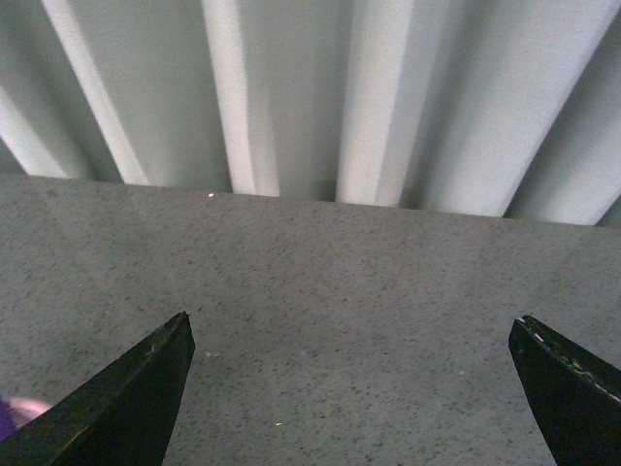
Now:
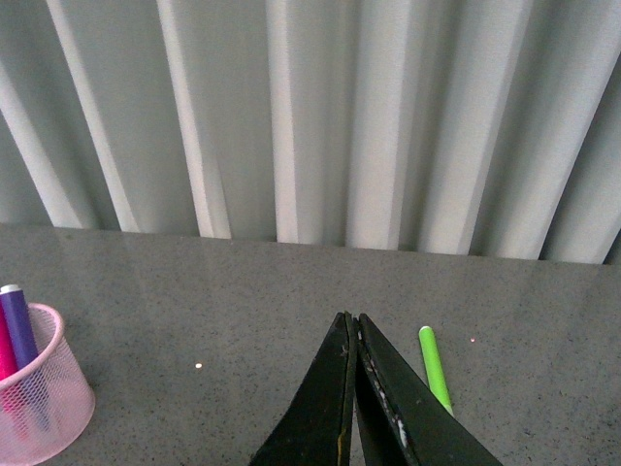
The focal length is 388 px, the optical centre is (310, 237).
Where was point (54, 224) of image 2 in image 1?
[28, 173]
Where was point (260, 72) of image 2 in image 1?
out of view
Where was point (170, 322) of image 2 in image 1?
[223, 346]
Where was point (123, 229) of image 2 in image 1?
[126, 181]
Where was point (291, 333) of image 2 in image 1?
[399, 363]
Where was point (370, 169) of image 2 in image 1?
[506, 108]
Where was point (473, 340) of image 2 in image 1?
out of view
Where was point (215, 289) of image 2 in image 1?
[276, 285]
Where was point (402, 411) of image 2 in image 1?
on the gripper
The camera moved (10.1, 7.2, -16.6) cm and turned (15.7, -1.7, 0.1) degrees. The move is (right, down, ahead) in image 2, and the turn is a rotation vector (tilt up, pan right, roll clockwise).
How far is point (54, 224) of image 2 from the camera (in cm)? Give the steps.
Same point in image 1: (28, 173)
Lens distortion: small
Without the rotation = (28, 173) rotated by (-15.7, 1.7, -0.1) degrees = (47, 281)
Disparity in y = 281 - 224 = 57 px
Pixels from centre = 281 - 237 = 44 px
Depth = (focal length * move down - pixels from centre * move ahead) / disparity = (388 * 7.2 - 44 * (-16.6)) / 57 = (2793.6 - (-730.4)) / 57 = 3524 / 57 = 61.8 cm
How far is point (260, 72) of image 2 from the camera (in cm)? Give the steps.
Same point in image 1: out of view, so can't triangulate
Estimated depth ≈ 48.8 cm
